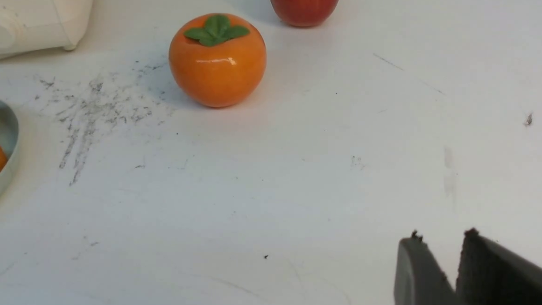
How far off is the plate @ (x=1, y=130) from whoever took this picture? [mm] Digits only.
349

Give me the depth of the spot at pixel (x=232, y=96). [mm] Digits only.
357

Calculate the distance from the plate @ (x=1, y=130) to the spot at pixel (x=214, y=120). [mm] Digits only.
171

